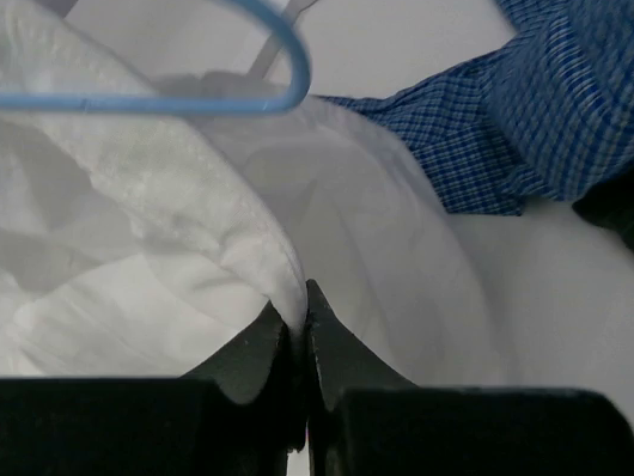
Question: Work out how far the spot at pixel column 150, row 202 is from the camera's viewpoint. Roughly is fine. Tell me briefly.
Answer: Roughly 14 centimeters from the viewpoint.

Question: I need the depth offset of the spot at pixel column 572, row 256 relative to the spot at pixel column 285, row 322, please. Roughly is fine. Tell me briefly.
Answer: 17 centimeters more distance.

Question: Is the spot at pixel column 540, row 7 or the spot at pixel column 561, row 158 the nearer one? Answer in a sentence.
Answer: It looks like the spot at pixel column 561, row 158 is nearer.

